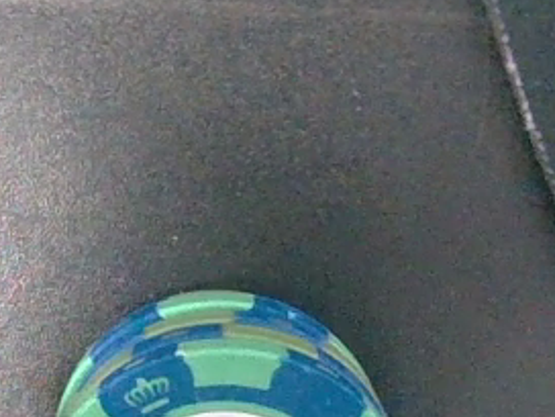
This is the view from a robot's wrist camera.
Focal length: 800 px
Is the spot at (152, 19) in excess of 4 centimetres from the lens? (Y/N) Y
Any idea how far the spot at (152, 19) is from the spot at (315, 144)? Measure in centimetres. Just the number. 2.3
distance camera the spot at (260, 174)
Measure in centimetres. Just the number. 9.3
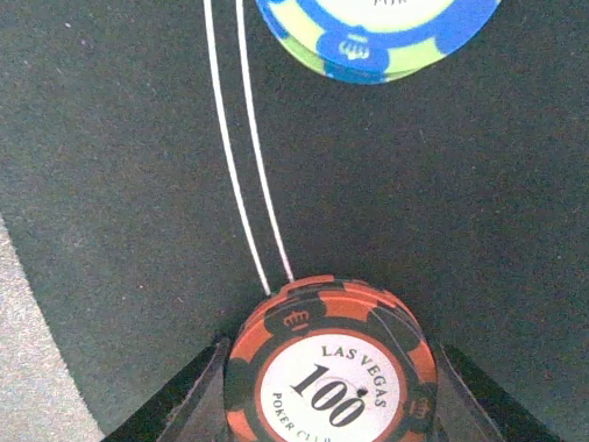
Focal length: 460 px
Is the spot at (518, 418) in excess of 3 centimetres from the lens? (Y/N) Y
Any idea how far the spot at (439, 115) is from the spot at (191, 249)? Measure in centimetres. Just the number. 5.4
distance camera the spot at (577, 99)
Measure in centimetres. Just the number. 8.3
